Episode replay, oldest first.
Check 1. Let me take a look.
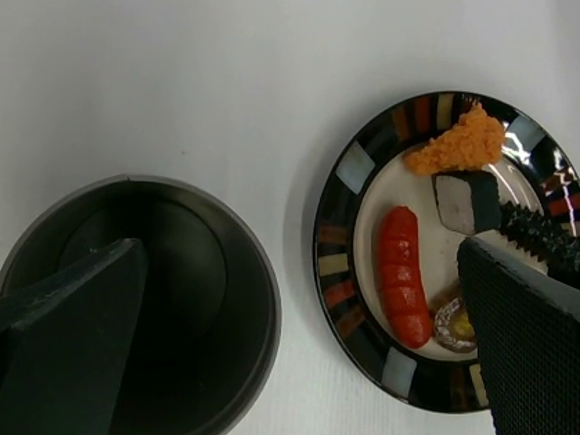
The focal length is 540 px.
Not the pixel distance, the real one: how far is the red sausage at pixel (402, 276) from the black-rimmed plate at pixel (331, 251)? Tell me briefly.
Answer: Around 5 cm.
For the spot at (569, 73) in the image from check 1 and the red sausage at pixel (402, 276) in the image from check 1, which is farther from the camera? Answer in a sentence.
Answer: The spot at (569, 73) in the image from check 1 is the more distant one.
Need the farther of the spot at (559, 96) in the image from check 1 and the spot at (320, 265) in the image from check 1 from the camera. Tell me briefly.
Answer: The spot at (559, 96) in the image from check 1.
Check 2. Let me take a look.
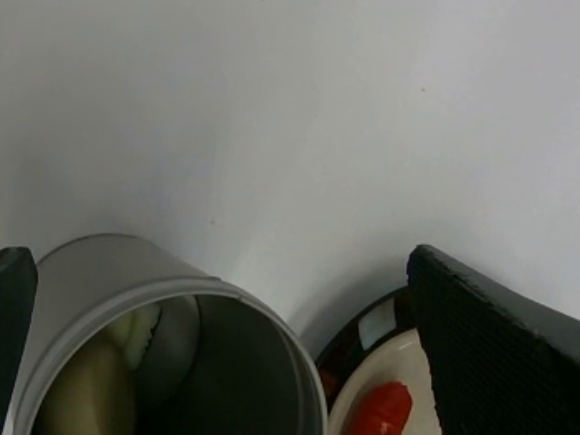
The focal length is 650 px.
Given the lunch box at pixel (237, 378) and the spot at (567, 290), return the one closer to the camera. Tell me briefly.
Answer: The lunch box at pixel (237, 378), it seems.
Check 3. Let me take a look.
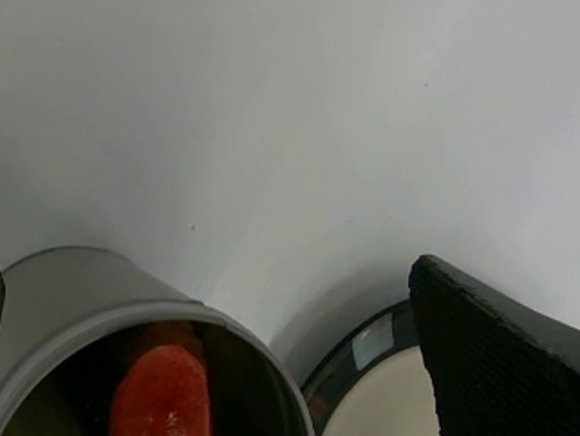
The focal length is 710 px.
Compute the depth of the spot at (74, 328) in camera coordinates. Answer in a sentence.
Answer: Its depth is about 19 cm.
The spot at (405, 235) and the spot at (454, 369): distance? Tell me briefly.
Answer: About 29 cm apart.
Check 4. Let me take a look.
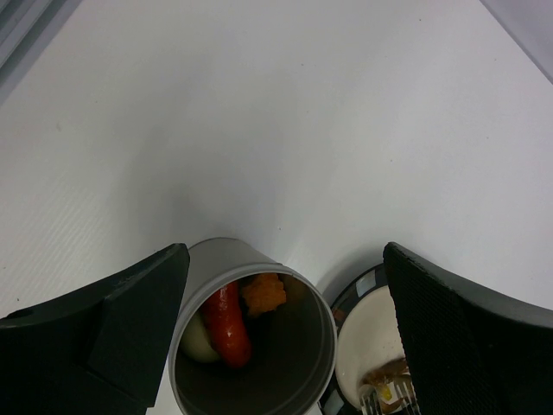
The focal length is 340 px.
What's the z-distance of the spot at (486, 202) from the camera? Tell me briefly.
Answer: 46 cm from the camera.
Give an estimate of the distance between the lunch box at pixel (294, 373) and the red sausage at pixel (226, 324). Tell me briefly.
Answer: Close to 6 cm.
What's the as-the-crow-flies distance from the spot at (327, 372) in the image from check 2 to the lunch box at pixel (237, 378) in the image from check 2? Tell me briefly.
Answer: Around 8 cm.
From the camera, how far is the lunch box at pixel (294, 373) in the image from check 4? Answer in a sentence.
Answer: That's 24 cm.
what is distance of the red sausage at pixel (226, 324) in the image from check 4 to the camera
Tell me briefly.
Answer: About 25 cm from the camera.
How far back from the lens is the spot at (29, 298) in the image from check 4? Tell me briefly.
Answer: 29 cm or so.
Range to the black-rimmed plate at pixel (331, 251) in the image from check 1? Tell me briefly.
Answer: Roughly 36 cm from the viewpoint.
